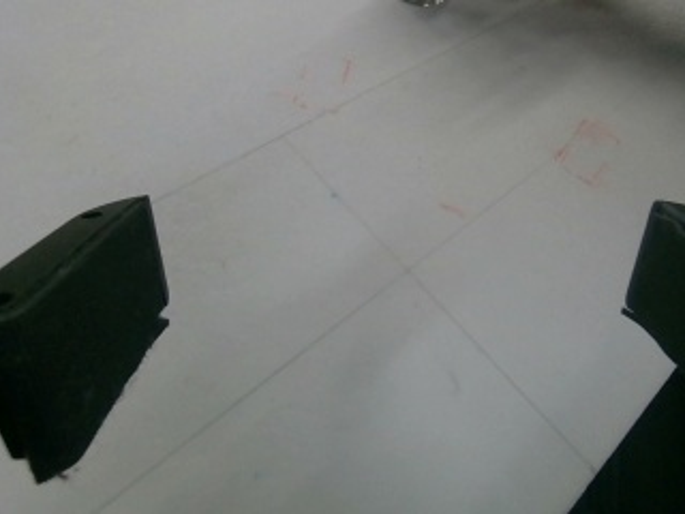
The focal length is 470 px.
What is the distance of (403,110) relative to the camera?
0.819ft

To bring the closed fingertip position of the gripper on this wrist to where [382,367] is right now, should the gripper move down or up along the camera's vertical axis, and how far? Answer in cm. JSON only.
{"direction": "down", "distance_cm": 4.8}

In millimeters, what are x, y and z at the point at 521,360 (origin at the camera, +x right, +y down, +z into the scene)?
(75, 44, 191)

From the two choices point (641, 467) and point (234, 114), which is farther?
point (234, 114)

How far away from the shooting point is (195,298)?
0.188m

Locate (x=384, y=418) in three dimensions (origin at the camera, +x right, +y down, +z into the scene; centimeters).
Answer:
(1.6, 6.1, 17.4)

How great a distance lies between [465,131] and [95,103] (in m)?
0.186

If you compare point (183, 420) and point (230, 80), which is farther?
point (230, 80)

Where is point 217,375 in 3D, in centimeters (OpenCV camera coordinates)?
(-4.6, 4.4, 17.5)

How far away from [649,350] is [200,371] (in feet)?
0.630

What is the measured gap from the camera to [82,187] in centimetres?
20.6

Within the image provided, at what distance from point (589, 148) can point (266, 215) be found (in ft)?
0.601

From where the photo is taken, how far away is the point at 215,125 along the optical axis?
23.0cm

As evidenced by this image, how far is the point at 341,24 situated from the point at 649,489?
0.277 meters

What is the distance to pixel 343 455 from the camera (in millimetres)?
167

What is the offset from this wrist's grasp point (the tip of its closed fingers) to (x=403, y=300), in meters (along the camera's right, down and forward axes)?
(0.015, 0.023, 0.091)

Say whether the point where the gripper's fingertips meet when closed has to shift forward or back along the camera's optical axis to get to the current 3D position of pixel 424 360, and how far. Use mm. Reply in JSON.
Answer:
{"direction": "forward", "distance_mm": 79}

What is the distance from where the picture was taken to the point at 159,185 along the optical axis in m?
0.211

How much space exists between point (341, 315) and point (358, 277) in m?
0.019

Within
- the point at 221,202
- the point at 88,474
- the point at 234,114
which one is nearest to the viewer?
the point at 88,474

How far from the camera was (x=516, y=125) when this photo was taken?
25.5 centimetres

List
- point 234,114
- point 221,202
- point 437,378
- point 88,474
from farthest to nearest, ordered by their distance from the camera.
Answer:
point 234,114, point 221,202, point 437,378, point 88,474

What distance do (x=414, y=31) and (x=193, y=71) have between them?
5.24 inches

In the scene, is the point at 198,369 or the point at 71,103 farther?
the point at 71,103

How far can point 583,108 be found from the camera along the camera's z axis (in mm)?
268

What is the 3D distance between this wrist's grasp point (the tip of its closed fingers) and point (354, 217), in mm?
108

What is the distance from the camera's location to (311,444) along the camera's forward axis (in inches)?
6.59
